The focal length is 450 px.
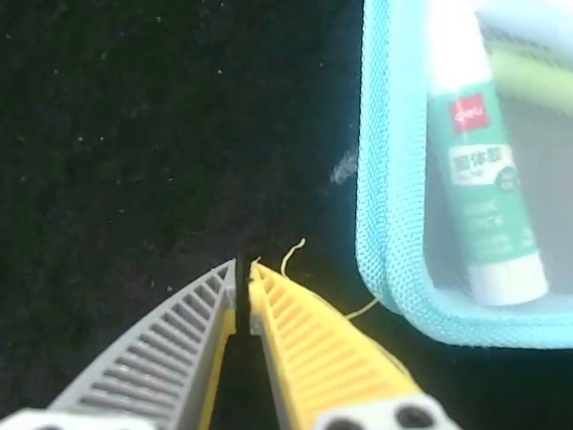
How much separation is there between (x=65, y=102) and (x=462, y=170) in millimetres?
116

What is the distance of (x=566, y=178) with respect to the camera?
0.465 ft

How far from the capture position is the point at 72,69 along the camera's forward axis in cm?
13.5

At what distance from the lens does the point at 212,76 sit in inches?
5.43

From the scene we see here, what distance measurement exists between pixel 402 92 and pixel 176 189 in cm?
7.0

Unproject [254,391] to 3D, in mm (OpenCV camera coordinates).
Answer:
(-10, 52, 134)

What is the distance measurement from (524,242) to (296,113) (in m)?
0.07

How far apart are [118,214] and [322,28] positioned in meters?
0.08

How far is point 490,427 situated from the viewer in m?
0.14

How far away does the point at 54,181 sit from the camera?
13.3 cm

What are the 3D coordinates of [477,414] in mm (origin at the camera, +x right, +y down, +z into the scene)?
(58, 60, 138)

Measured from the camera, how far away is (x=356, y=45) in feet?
0.46

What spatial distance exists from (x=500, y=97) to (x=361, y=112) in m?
0.04

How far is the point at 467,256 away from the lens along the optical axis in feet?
0.42

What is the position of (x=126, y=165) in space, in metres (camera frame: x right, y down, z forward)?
(-0.047, -0.015, 0.135)

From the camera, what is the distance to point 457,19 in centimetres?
12.4

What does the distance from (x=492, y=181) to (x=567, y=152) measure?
39 millimetres

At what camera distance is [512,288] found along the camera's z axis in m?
0.12
